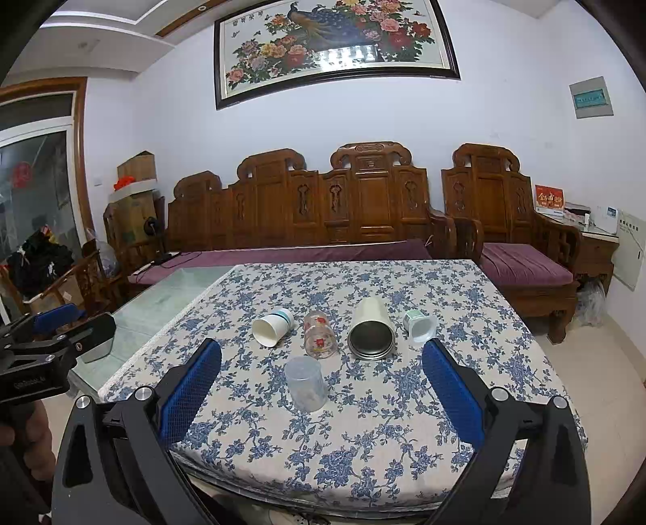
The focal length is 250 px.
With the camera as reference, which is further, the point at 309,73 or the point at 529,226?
the point at 309,73

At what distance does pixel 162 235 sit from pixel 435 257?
6.921ft

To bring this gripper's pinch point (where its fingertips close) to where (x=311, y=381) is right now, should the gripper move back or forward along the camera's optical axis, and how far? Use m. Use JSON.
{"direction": "forward", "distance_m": 0.207}

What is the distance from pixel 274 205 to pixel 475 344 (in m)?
1.520

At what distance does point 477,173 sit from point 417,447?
1.614m

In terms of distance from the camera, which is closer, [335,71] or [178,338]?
[178,338]

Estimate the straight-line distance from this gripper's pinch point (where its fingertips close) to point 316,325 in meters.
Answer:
0.369

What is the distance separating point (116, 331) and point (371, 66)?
197.6 centimetres

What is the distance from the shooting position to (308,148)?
1.546m

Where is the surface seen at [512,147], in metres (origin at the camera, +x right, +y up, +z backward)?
(1.320, 0.865, -1.174)

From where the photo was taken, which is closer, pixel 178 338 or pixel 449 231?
pixel 178 338

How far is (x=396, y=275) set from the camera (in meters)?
0.808

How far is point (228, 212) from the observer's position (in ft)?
5.798

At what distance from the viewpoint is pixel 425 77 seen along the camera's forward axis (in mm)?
1167

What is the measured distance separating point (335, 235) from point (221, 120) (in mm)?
1303

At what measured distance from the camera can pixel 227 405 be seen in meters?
0.375

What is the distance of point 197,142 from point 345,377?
2095mm

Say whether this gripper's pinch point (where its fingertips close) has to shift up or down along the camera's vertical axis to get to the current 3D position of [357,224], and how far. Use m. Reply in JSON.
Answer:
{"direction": "up", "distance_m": 0.338}

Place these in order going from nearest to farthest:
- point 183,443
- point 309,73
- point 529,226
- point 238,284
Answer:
point 183,443, point 238,284, point 529,226, point 309,73

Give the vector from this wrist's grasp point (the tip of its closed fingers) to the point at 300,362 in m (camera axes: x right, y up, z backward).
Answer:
(-0.034, -0.103, -0.240)

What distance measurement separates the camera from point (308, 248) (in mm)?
1558

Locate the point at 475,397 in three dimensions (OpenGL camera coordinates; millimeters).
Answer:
(53, -44, -66)

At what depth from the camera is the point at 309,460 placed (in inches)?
10.78

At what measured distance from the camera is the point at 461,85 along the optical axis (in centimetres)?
112.0

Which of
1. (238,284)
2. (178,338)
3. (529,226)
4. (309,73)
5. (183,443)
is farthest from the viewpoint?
(309,73)

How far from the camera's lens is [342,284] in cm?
78.7

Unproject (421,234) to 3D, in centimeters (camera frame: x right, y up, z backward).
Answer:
(62.8, 23.7, -145.9)
